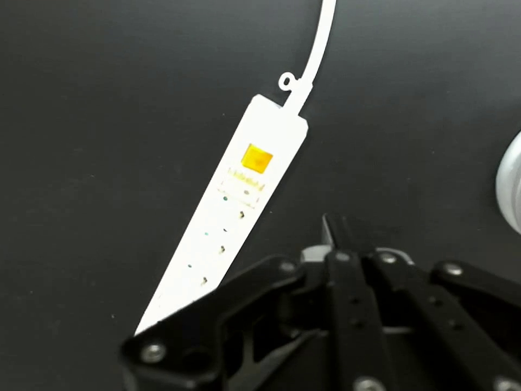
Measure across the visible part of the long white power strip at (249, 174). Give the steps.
Actual size ≈ 5.0 cm
Opposite edges: (221, 159), (275, 187)
Size in pixels = √((275 − 221)² + (187 − 159)²) = 61 px
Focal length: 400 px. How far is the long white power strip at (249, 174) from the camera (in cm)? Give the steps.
Distance = focal length × actual size / size in pixels = 400 × 5.0 / 61 = 32.8 cm
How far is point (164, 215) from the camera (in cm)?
39.1
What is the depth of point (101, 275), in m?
0.430
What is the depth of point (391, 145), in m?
0.337
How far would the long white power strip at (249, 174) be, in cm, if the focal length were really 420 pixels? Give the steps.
Distance = focal length × actual size / size in pixels = 420 × 5.0 / 61 = 34.4 cm
